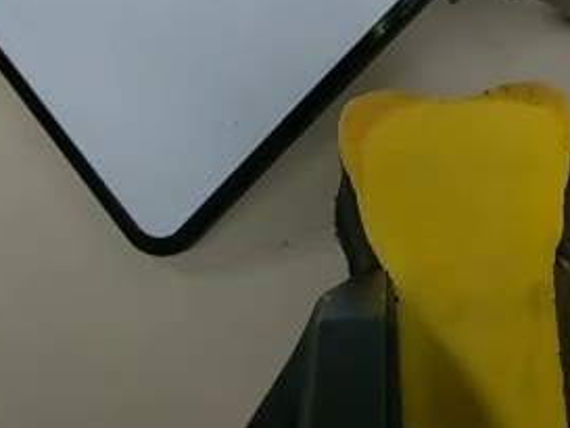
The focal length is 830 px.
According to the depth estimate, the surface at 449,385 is 8.8 cm from the camera.
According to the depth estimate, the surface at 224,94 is 22.2 cm from the camera.
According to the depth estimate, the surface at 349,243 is 10.4 cm from the camera.
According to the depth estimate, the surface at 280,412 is 7.2 cm from the camera.
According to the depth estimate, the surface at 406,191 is 9.8 cm from the camera.
